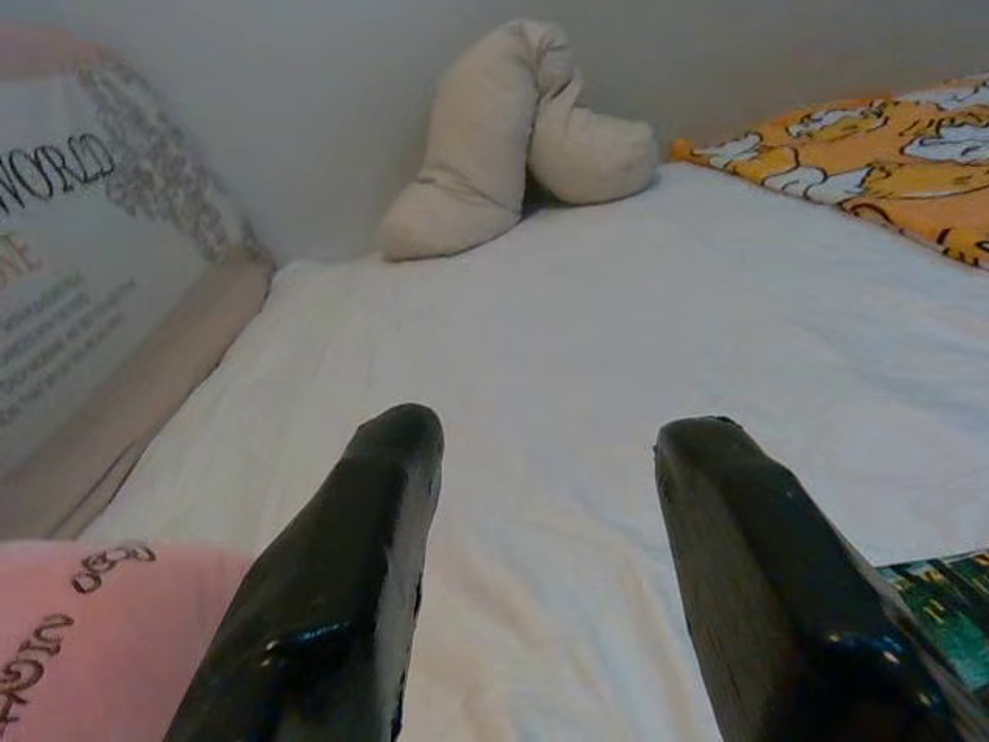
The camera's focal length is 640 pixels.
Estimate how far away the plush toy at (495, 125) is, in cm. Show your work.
Actual size ≈ 25.5 cm
Opposite edges: (469, 47), (522, 205)
Size in the image = √((522 − 469)² + (205 − 47)²) = 167 px
Depth = focal length × actual size ÷ size in the image = 640 × 25.5 ÷ 167 = 97.7 cm
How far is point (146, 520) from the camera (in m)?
0.544
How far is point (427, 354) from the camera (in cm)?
68.9
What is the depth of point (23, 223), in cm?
66.5
